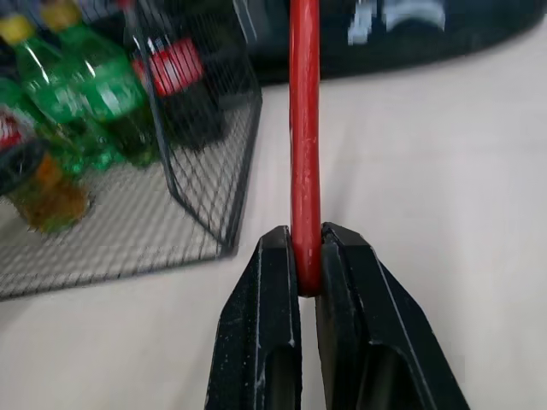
Looking through the camera, the surface at (520, 347) is about 13.5 centimetres away.
Depth-wise, of the surface at (357, 366) and the surface at (39, 126), the nearer is the surface at (357, 366).
Taking depth into account, the surface at (173, 282) and the surface at (43, 90) are 24.8 centimetres apart.
The camera is separated from the surface at (67, 88) by 32.1 centimetres.
The z-distance from the camera to the surface at (448, 259) is 17.8 centimetres.
